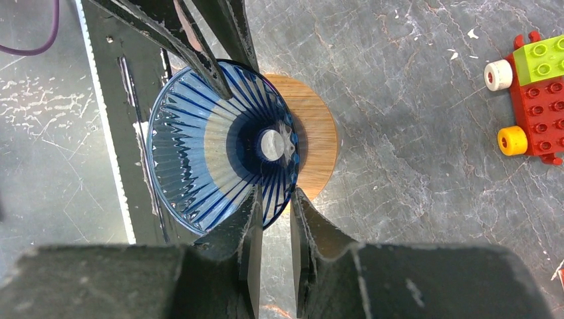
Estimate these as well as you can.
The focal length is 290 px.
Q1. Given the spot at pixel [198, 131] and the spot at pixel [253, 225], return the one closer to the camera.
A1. The spot at pixel [253, 225], I think.

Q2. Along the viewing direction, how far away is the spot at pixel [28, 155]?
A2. The spot at pixel [28, 155] sits about 473 mm away.

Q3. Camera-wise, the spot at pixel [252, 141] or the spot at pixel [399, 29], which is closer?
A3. The nearer one is the spot at pixel [252, 141].

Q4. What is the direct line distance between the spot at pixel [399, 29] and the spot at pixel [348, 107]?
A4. My estimate is 97 mm.

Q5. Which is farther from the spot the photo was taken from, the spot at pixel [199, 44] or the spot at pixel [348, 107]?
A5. The spot at pixel [348, 107], by depth.

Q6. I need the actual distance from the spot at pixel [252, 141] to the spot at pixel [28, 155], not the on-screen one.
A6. 473 mm or so.

